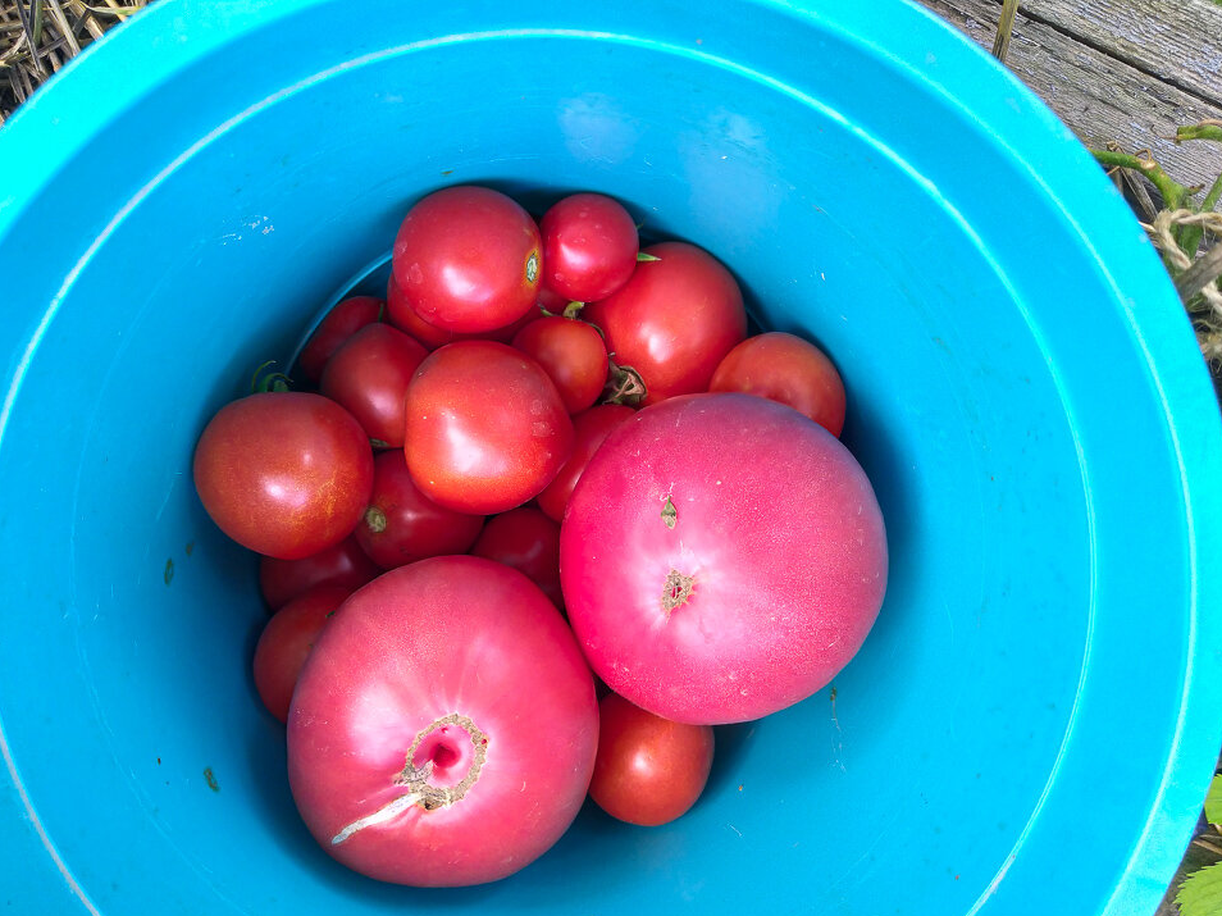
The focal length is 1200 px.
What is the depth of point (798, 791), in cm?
37.8
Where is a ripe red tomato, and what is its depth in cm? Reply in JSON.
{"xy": [442, 724], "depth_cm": 33.5}
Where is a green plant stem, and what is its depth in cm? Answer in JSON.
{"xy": [1221, 181], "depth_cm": 35.4}
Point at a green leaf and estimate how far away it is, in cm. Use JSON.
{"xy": [1216, 893], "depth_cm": 38.9}
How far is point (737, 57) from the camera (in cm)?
32.2
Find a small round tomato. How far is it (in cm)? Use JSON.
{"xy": [285, 473], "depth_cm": 35.2}
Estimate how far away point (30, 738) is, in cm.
31.3
